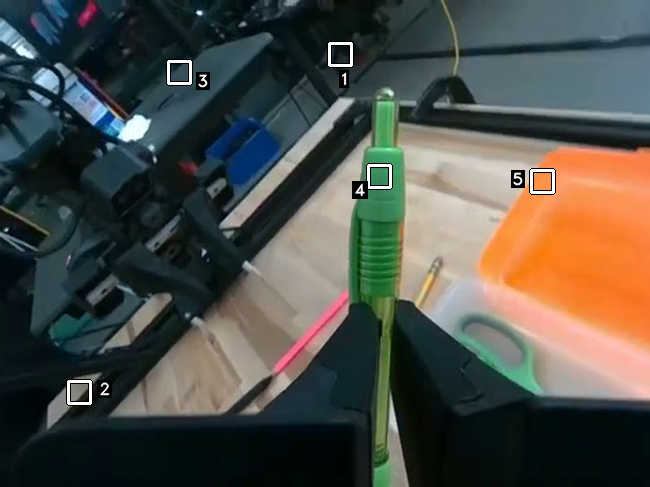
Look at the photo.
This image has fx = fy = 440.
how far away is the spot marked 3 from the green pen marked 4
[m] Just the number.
1.50
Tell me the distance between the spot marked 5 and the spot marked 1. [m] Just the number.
3.48
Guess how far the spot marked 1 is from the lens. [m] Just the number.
3.52
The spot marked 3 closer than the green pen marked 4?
No.
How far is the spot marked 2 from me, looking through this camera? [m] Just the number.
0.71
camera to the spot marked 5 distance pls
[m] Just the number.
0.37
